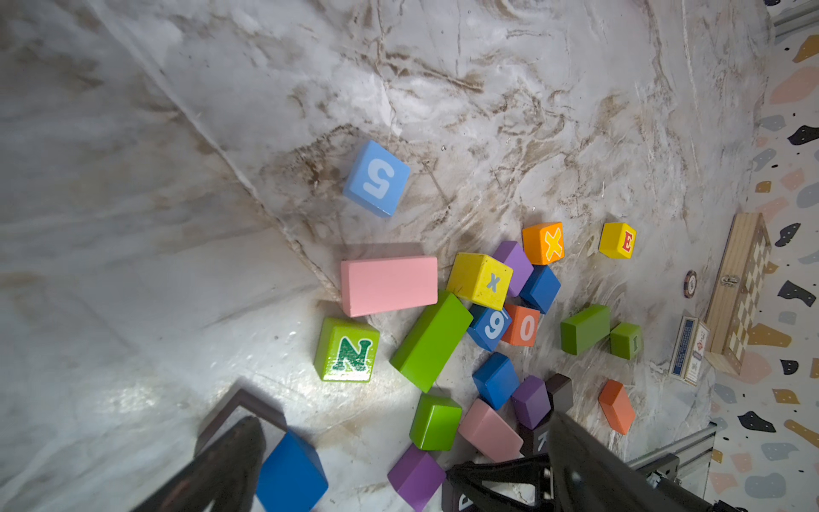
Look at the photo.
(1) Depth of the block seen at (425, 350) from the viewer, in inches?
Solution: 7.5 in.
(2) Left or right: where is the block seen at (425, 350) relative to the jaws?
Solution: Right.
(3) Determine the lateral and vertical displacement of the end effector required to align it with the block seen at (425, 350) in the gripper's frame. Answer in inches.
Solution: Right: 0.5 in, then down: 1.8 in.
